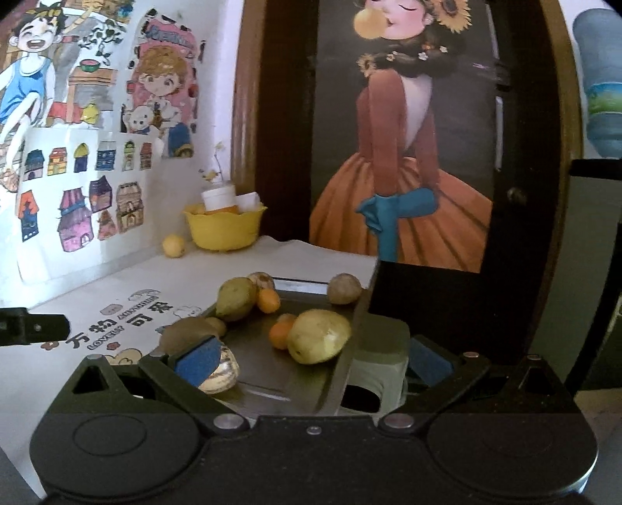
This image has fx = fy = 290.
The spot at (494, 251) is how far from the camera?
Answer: 82.4 centimeters.
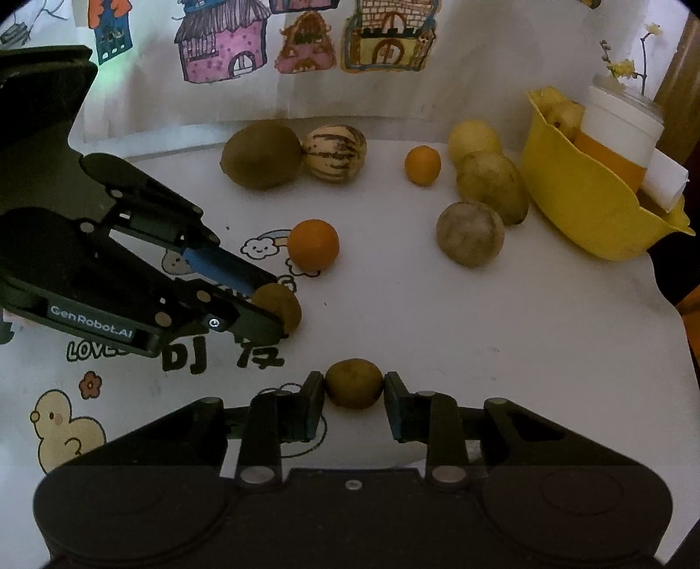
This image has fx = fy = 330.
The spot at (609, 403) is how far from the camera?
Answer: 18.5 centimeters.
